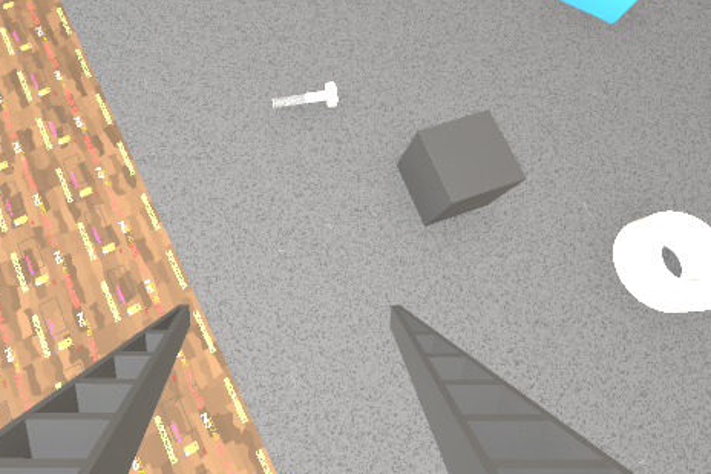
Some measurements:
1. Where is the roll of tape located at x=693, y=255 left-right relative to the gripper fingers, and how far?
29.3 centimetres to the right
2. Where is the bolt left-right relative to the gripper fingers, and how far?
1.5 centimetres to the right
3. Where is the block located at x=458, y=167 left-right relative to the gripper fingers, and how far?
10.9 centimetres to the right
